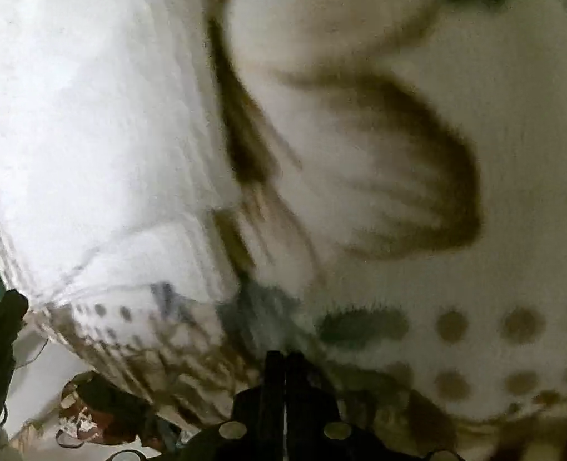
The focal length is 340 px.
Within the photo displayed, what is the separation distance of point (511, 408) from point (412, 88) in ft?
0.35

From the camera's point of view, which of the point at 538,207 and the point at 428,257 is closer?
the point at 538,207

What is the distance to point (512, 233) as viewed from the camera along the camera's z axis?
7.5cm

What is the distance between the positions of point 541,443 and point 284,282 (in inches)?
4.63

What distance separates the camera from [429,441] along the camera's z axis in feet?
0.35

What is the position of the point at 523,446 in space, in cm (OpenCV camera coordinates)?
(9.1, 7.6, 8.4)

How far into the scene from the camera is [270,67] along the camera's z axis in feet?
0.30

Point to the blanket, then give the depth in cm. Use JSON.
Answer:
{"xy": [481, 174], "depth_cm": 7.5}

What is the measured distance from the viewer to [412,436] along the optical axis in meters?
0.11

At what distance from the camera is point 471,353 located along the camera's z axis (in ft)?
0.30

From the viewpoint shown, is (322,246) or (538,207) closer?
(538,207)

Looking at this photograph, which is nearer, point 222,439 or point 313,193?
point 222,439

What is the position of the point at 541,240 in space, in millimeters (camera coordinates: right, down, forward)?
(68, 0, 71)

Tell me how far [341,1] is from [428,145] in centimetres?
4.4

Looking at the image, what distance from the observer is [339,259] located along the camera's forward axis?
0.10 m

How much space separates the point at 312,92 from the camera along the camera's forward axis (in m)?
0.09

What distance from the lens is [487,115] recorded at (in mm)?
69

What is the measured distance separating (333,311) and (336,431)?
0.04 meters
